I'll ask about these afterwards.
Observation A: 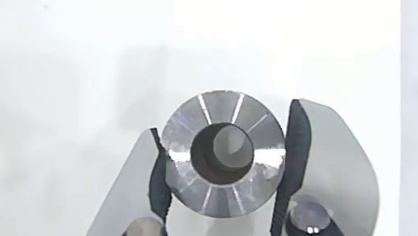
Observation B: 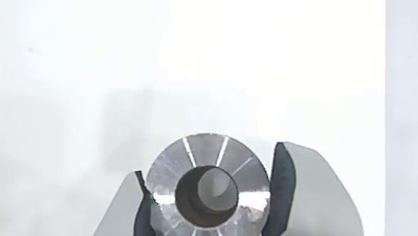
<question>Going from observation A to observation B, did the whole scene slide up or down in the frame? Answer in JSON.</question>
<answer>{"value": "down"}</answer>
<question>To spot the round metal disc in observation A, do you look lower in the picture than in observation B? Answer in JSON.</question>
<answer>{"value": "no"}</answer>
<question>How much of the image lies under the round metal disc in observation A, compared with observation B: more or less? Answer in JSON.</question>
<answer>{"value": "more"}</answer>
